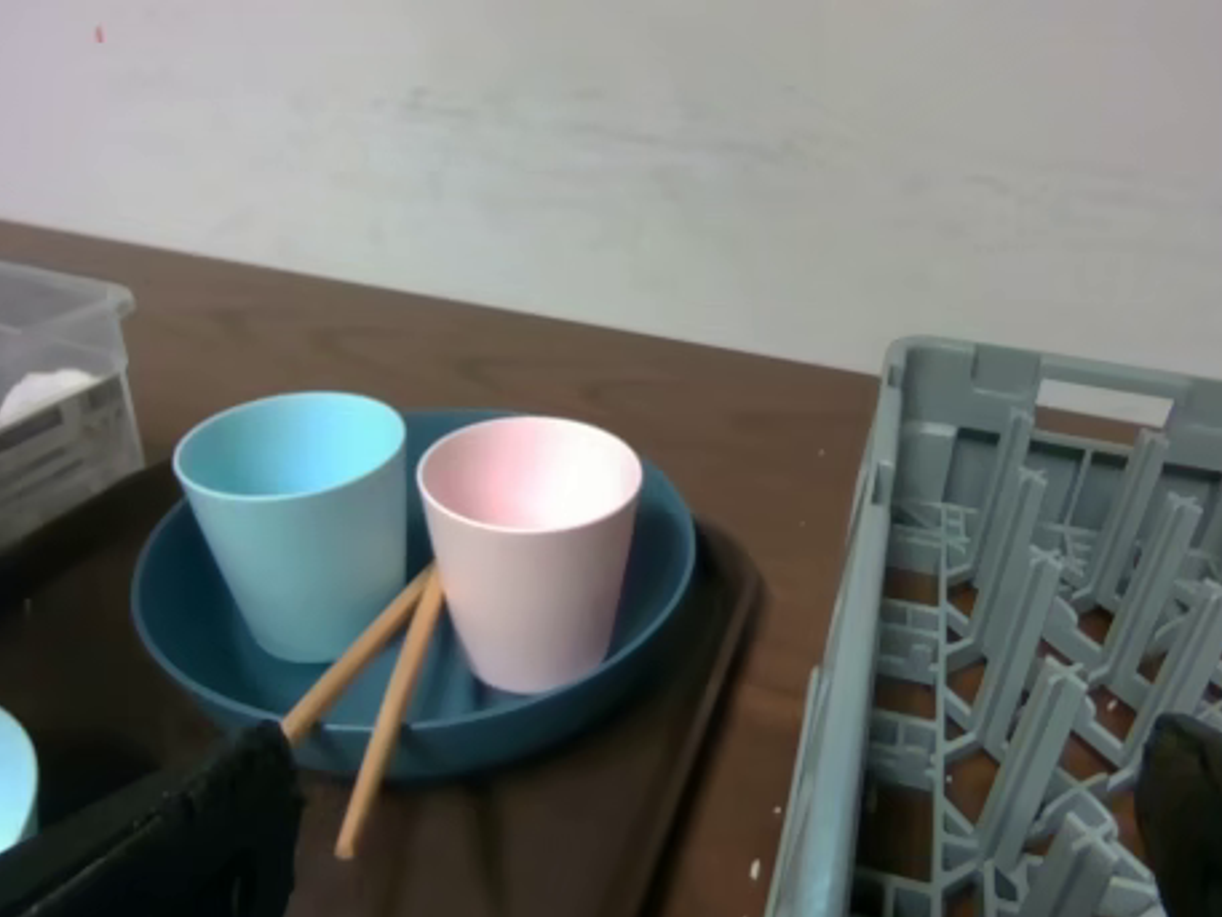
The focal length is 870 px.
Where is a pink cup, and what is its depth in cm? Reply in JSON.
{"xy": [530, 479], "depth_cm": 32.6}
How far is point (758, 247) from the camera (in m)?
0.584
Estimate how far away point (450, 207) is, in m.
0.636
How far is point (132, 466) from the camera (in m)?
0.411
